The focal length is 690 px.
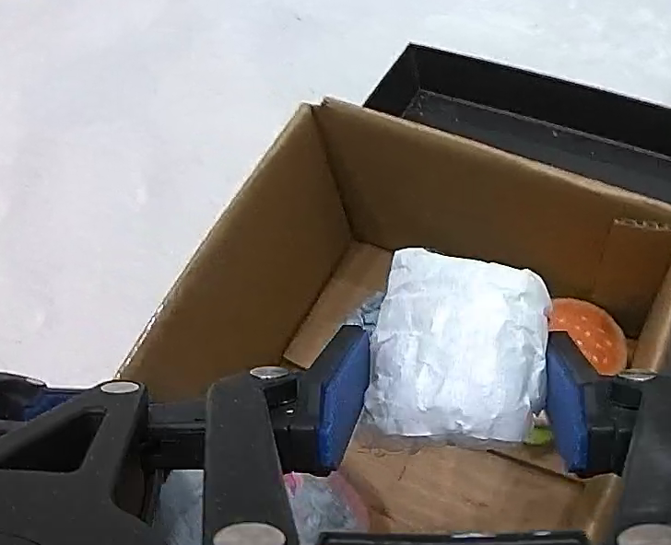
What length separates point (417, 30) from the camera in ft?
1.323

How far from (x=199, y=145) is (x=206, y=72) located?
6.4cm

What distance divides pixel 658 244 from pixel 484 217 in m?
0.068

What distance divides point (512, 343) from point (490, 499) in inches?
5.99

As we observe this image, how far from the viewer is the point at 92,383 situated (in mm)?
323

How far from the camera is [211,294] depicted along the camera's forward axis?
23.1cm

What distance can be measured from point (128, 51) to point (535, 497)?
1.274 feet

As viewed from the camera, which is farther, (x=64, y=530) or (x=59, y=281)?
(x=59, y=281)

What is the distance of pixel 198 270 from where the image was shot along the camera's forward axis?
22.1 cm

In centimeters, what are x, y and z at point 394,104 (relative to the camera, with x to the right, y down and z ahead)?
(3.0, -8.9, 35.5)

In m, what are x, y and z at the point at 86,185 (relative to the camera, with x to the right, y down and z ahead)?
(-0.152, -0.048, 0.394)

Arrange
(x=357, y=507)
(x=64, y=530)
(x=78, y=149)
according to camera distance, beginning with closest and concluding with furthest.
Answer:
(x=64, y=530), (x=357, y=507), (x=78, y=149)

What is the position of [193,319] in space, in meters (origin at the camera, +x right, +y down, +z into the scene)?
(-0.048, 0.016, 0.226)

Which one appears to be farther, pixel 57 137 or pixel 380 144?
pixel 57 137

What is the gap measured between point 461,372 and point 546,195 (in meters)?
0.120

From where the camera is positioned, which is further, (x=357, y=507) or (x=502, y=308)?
(x=357, y=507)

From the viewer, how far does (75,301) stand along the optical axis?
35.1 centimetres

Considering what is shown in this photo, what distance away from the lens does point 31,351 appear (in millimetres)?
340

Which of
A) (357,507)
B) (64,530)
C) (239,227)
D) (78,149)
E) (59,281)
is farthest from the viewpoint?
(78,149)

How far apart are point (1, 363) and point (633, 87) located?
37.8 cm

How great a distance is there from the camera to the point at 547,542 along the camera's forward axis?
0.196 ft

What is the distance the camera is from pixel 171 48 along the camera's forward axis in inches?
17.53

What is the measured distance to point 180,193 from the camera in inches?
14.72
